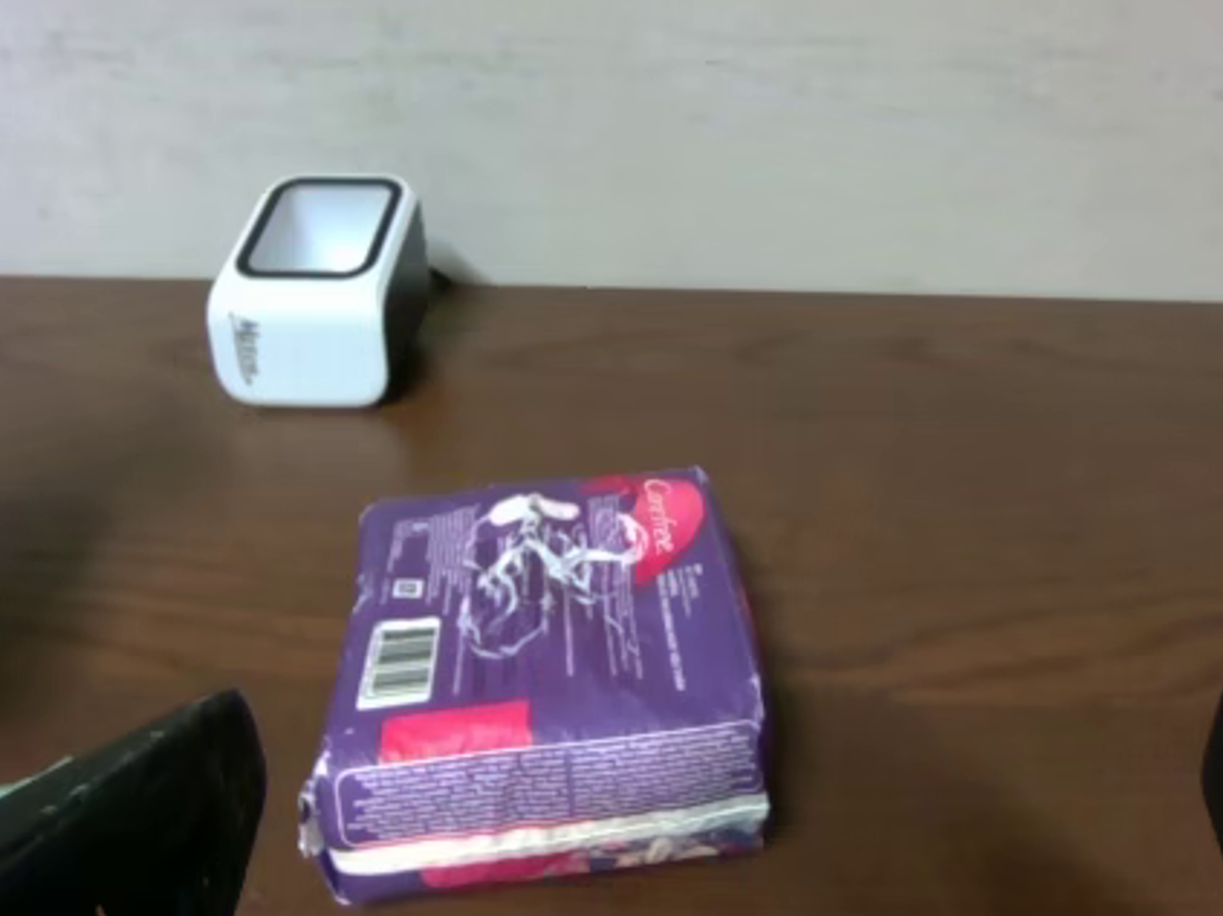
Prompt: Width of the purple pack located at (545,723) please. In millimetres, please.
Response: 106 millimetres

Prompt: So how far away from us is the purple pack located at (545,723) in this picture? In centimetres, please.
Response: 22.6 centimetres

